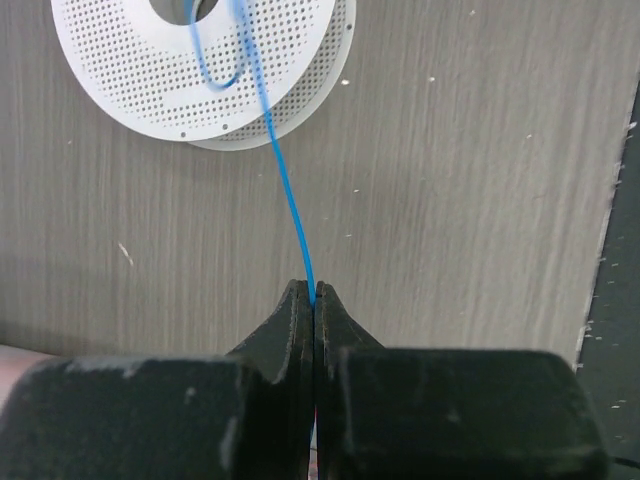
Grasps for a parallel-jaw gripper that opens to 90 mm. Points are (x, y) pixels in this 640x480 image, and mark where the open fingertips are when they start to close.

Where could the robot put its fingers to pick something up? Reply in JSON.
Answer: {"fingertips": [[288, 263], [327, 249]]}

